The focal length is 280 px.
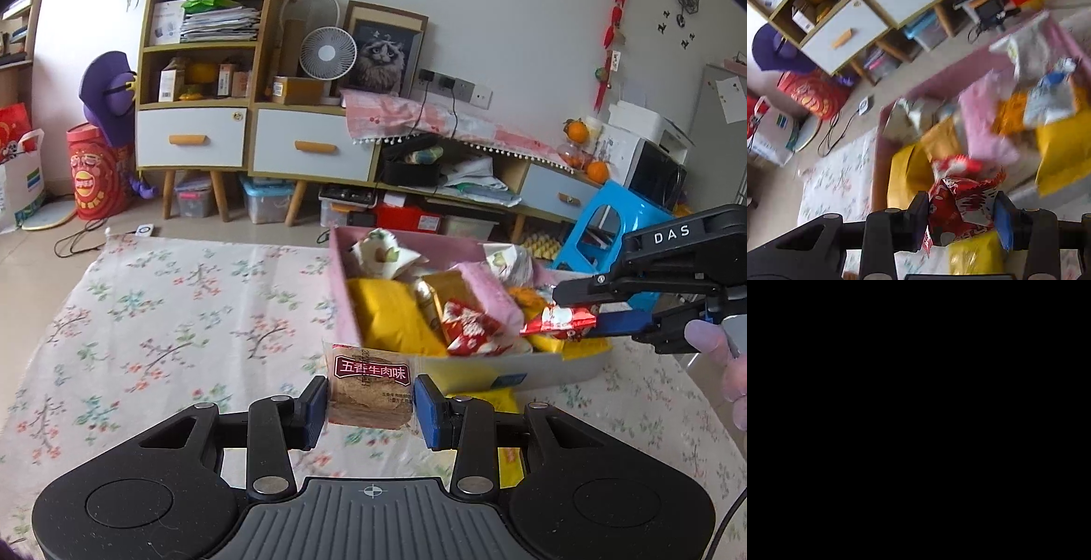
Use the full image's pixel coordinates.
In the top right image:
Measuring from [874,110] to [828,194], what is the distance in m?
0.759

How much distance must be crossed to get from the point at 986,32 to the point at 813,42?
698mm

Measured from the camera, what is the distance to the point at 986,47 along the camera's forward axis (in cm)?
30.6

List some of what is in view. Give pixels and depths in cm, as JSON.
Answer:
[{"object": "crinkled red sachet", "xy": [961, 215], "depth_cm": 13.2}]

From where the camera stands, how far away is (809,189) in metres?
0.524

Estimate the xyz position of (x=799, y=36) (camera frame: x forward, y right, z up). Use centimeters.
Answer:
(108.8, -53.6, 43.8)

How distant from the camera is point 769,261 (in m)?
0.061

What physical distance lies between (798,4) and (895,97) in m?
0.596

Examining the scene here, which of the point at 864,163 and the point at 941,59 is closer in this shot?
the point at 864,163

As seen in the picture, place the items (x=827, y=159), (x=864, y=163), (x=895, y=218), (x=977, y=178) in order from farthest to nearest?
(x=827, y=159) → (x=864, y=163) → (x=977, y=178) → (x=895, y=218)

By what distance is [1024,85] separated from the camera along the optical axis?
262 mm

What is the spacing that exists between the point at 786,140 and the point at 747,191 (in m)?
0.850

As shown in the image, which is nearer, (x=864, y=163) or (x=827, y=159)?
(x=864, y=163)

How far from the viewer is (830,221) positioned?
9.1 centimetres

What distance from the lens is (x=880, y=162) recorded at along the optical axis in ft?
1.086

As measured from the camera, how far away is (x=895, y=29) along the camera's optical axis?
1122 millimetres

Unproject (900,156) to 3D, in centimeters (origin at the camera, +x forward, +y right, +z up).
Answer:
(31.6, -2.1, -1.9)

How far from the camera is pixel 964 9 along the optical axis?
3.440 feet
